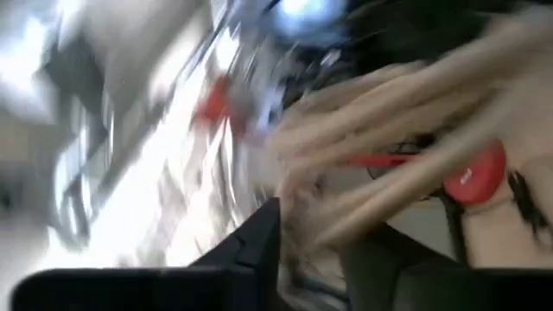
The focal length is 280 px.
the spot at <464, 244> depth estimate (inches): 23
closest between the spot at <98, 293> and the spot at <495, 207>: spot at <98, 293>
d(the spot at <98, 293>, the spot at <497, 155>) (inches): 25
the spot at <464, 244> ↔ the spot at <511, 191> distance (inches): 6
